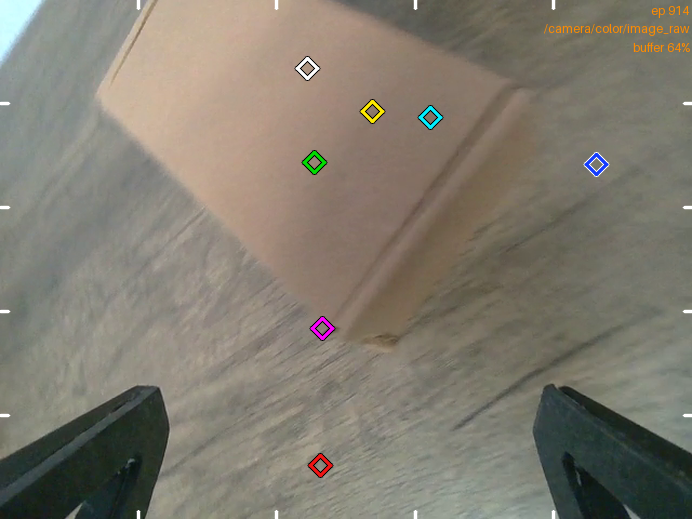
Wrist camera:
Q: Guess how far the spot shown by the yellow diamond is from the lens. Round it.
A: The depth is 14 centimetres.
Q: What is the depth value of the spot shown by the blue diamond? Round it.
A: It's 15 centimetres away.
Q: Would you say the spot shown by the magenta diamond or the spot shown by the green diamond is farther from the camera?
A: The spot shown by the magenta diamond is the more distant one.
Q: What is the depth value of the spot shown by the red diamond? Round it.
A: Roughly 18 centimetres from the viewpoint.
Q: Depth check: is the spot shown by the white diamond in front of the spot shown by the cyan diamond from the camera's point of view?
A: nope
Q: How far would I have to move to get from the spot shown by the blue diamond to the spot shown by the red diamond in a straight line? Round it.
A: Straight line: 16 centimetres.
